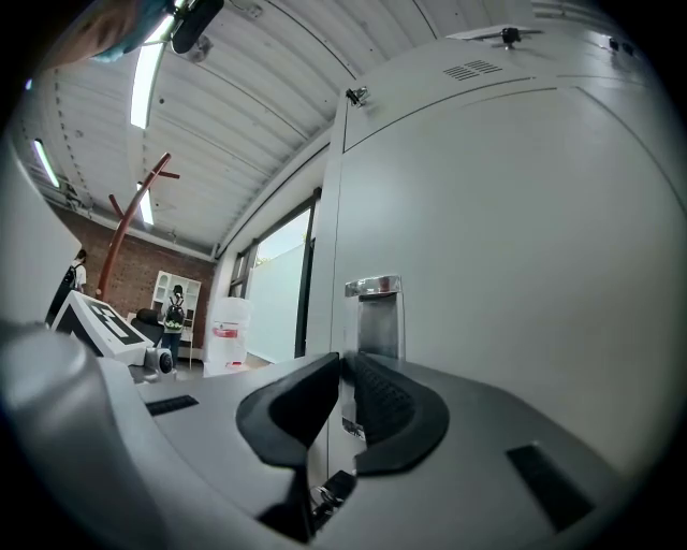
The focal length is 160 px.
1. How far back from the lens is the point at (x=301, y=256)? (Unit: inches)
Approximately 63.5 in.
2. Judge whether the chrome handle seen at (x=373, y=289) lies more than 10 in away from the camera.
No.
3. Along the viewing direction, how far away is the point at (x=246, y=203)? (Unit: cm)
221.1 cm.
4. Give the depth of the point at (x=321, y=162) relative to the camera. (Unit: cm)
Depth: 134.9 cm.
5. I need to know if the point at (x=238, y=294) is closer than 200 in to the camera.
Yes.
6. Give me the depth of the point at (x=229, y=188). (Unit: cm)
Roughly 185.6 cm.
